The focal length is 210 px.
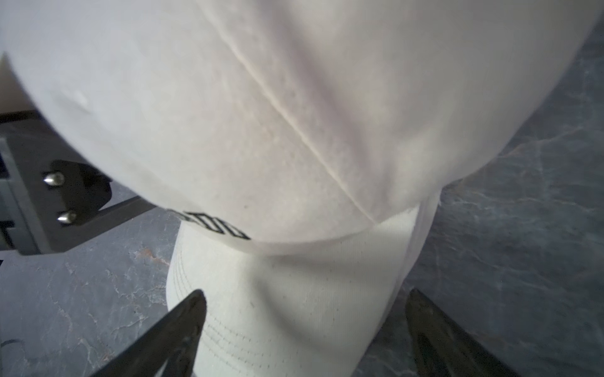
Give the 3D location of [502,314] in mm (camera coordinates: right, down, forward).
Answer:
(82, 51, 87)

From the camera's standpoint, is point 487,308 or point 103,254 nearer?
point 487,308

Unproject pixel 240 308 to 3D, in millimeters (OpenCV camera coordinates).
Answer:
(-36, 67, 122)

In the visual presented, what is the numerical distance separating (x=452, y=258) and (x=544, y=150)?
60 millimetres

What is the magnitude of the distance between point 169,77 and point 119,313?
252 millimetres

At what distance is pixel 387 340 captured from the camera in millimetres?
102

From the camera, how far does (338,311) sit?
107 millimetres

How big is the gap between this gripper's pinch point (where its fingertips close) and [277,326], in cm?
3.1

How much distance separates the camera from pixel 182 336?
8.2 centimetres

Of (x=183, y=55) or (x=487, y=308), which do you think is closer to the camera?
(x=183, y=55)

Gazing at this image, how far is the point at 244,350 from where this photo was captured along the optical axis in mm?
115

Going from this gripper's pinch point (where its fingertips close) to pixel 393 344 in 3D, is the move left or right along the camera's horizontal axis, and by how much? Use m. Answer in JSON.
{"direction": "right", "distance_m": 0.042}

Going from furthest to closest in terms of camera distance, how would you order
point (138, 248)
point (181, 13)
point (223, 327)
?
1. point (138, 248)
2. point (223, 327)
3. point (181, 13)

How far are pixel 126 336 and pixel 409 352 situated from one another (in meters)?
0.232

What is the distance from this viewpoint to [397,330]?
0.101 metres

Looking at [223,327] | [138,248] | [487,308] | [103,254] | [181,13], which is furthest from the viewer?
[103,254]

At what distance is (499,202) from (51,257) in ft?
1.702

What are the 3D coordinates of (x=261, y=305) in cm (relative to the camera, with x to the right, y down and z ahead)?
(-2.3, 6.4, 11.8)

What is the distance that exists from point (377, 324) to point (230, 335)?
0.081m

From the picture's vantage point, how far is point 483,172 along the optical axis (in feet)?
0.336

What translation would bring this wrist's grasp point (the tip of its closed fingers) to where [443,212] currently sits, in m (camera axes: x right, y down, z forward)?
(0.069, -0.037, 0.011)

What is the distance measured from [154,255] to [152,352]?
6.51 inches

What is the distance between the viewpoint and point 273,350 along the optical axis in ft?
0.363

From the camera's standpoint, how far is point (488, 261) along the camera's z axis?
9.3 centimetres

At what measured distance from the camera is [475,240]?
3.83 inches

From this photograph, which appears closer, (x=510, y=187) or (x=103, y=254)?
(x=510, y=187)

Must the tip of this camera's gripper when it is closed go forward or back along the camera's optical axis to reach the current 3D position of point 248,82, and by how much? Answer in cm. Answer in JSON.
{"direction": "back", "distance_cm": 4.5}
